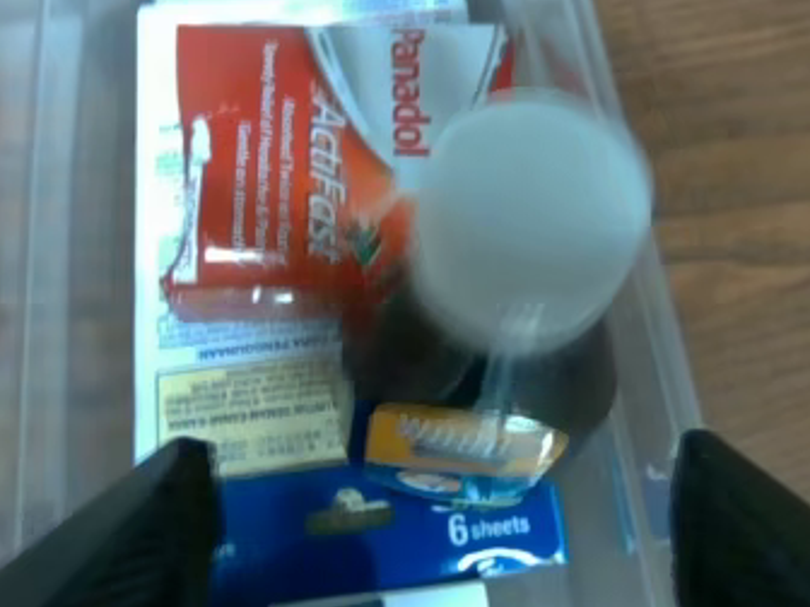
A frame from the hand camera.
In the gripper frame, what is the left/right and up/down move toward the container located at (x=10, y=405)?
left: 3.2 in / down: 1.3 in

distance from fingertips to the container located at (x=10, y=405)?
4.0 in

